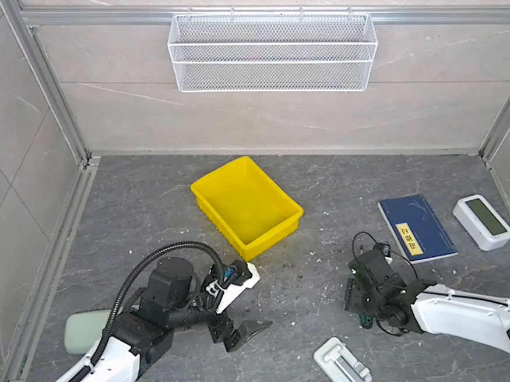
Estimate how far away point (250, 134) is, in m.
1.227
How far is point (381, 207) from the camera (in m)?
1.095
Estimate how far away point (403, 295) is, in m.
0.680
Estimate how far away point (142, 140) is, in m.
1.241
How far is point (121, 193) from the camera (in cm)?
114.6
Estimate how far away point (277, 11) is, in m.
0.921
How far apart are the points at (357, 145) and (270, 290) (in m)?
0.534
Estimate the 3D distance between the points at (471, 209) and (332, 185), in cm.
35.0
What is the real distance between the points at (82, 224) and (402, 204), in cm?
82.6
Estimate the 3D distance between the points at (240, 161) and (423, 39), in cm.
53.6
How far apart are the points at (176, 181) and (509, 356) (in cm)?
88.2
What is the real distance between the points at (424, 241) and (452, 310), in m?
0.468
